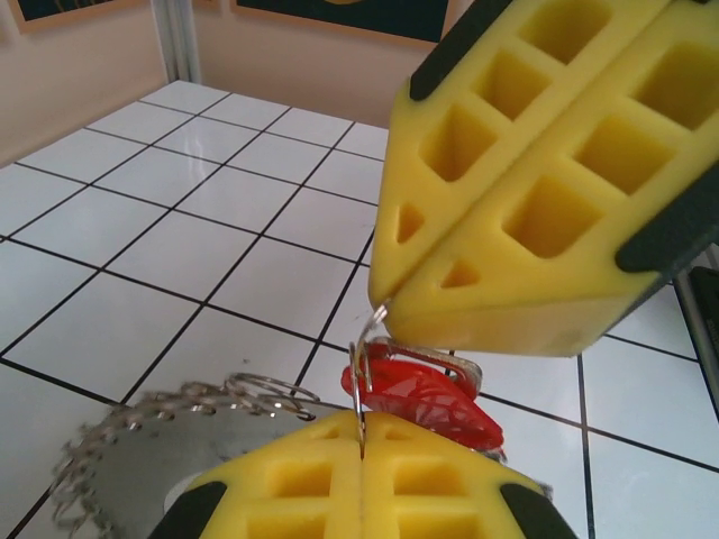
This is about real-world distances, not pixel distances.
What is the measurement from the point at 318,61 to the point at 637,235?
688 millimetres

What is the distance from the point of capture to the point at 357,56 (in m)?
0.642

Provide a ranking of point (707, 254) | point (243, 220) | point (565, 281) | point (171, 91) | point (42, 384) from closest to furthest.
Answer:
point (565, 281) < point (42, 384) < point (243, 220) < point (707, 254) < point (171, 91)

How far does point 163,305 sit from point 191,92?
0.439 m

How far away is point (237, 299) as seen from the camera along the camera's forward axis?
367mm

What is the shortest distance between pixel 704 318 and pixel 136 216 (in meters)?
0.543

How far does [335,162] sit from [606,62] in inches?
19.83

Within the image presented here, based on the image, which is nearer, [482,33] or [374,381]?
[482,33]

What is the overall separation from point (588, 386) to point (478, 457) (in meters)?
0.313

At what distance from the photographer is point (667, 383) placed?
345mm

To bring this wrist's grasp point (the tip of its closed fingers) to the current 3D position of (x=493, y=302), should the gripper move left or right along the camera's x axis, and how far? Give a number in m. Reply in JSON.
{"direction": "right", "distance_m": 0.018}

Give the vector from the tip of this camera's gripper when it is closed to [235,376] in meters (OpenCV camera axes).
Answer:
(-0.080, 0.033, 0.191)

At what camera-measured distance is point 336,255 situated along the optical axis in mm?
420

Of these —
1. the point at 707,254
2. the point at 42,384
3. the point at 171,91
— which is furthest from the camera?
the point at 171,91

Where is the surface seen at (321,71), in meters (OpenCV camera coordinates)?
(-0.054, -0.305, 0.672)

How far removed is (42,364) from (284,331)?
0.551ft

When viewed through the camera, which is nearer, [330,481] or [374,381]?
[330,481]

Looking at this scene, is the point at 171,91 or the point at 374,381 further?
the point at 171,91

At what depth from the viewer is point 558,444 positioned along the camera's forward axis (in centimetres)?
29.8

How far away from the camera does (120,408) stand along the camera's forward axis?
0.930ft

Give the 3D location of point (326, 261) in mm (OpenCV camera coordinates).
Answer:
(-29, -10, 413)

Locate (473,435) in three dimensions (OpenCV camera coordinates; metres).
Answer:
(0.026, 0.036, 0.098)

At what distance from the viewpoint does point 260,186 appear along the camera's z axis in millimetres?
494

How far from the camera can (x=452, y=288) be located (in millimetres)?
68

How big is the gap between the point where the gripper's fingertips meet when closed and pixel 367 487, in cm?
3.1

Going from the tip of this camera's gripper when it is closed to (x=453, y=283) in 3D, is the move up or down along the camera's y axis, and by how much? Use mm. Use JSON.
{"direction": "up", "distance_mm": 32}

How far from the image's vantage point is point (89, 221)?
420mm
